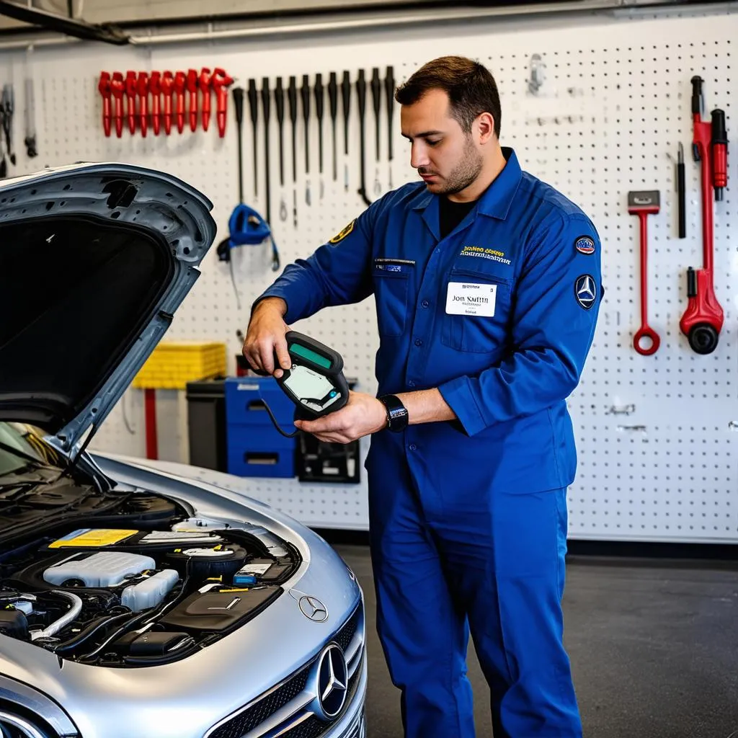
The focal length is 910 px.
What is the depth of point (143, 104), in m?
4.375
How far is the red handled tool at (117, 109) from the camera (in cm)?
439.8
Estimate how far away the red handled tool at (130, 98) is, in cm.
439.5
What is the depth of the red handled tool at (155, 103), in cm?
436.7
